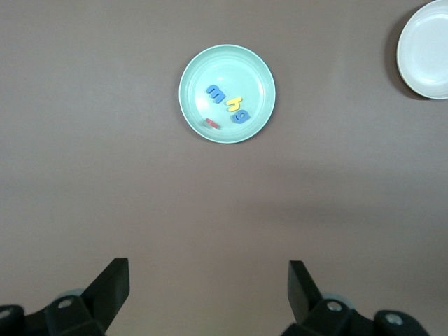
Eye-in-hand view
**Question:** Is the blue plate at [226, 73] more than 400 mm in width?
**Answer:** No.

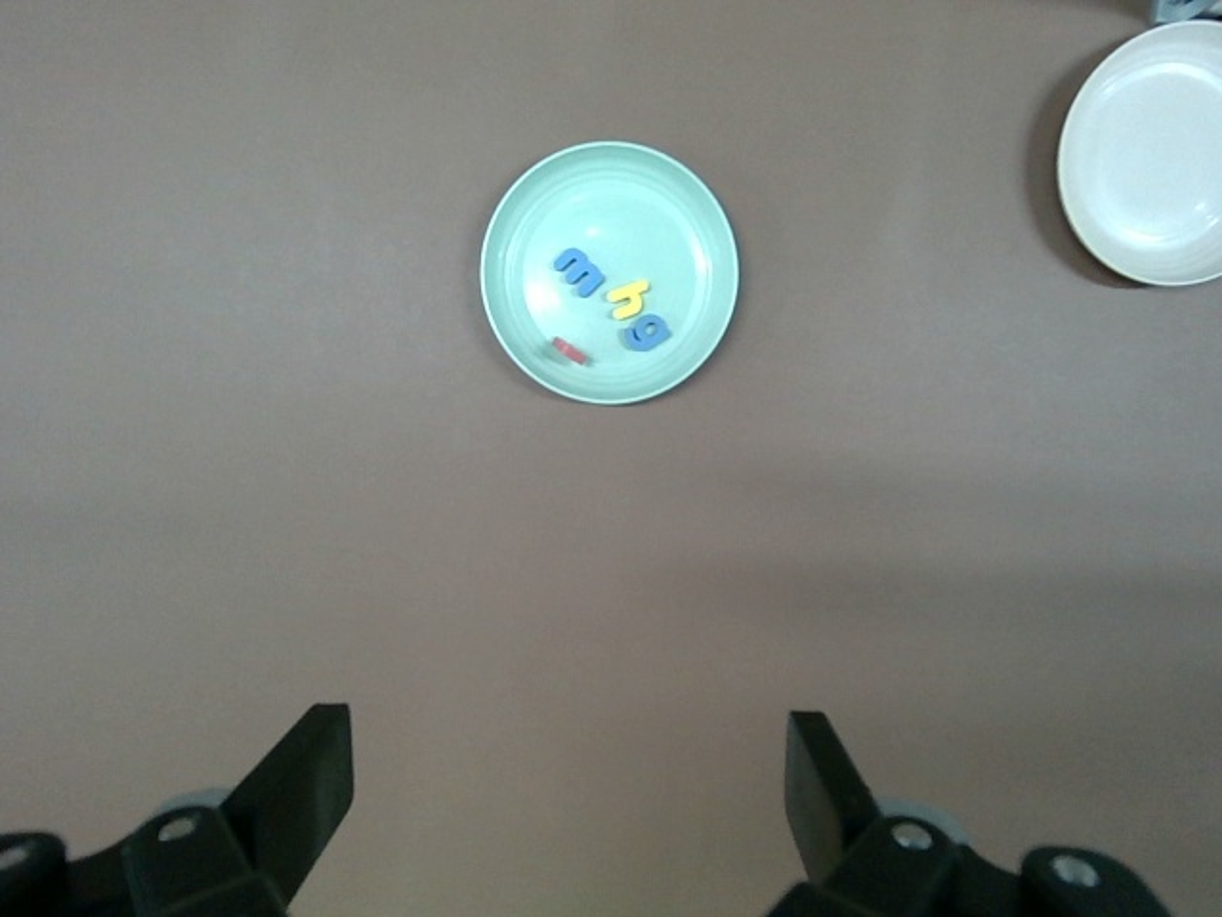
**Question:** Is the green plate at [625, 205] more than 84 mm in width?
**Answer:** Yes.

